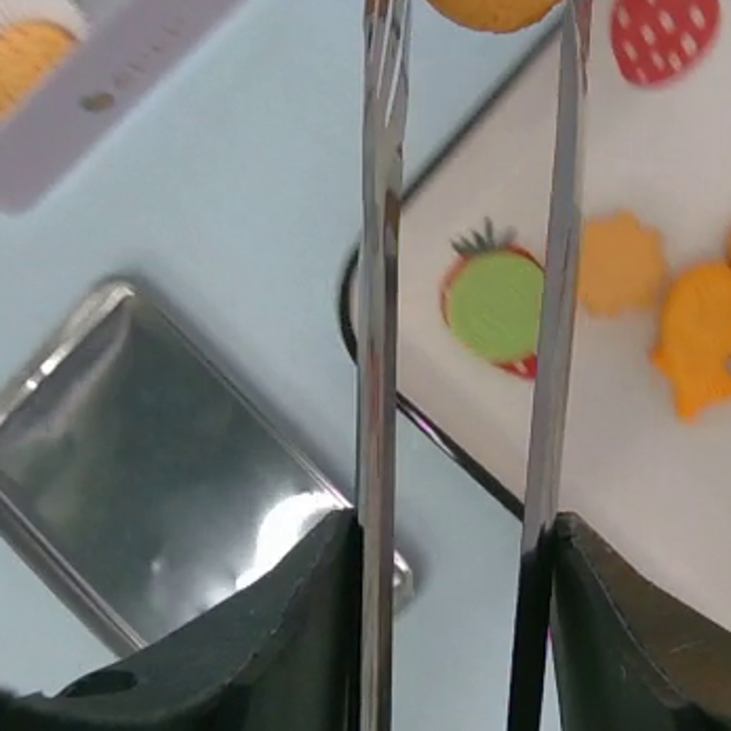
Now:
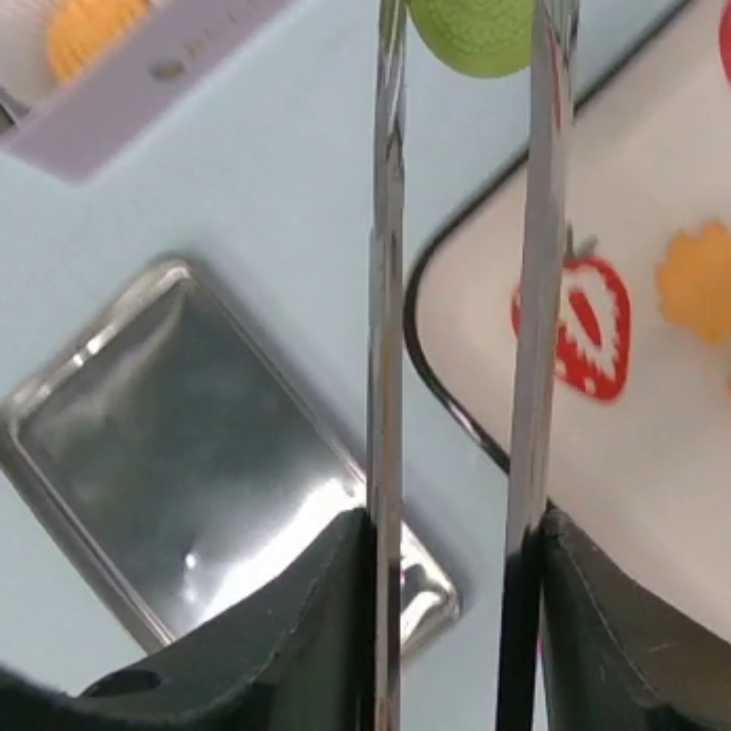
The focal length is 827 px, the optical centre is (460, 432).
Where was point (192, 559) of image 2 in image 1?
[159, 567]
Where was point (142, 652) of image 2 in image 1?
[114, 655]
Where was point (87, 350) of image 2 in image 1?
[40, 373]
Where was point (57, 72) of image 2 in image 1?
out of view
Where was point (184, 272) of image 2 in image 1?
[128, 292]
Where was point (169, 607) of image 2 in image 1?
[139, 614]
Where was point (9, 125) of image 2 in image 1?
out of view
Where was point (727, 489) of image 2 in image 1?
[656, 452]
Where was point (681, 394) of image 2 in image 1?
[605, 367]
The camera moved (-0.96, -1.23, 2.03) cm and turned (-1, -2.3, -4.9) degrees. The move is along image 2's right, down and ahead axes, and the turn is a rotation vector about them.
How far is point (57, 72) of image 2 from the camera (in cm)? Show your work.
In image 1: out of view, so can't triangulate
Estimated depth ≈ 33.7 cm
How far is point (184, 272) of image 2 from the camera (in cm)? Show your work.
In image 1: (128, 292)
Lens distortion: small
Corrected for the turn = (128, 292) rotated by (1, 2.3, 4.9) degrees = (178, 253)
Disparity in y = 253 − 272 = -19 px
Pixels from centre = 253 − 432 = -179 px
Depth = (focal length × move down − pixels from centre × move ahead) / disparity = (827 × (-1.23) − (-179) × 2.03) / (-19) = (-1017.21 − (-363.37)) / (-19) = -653.84 / (-19) = 34.4 cm
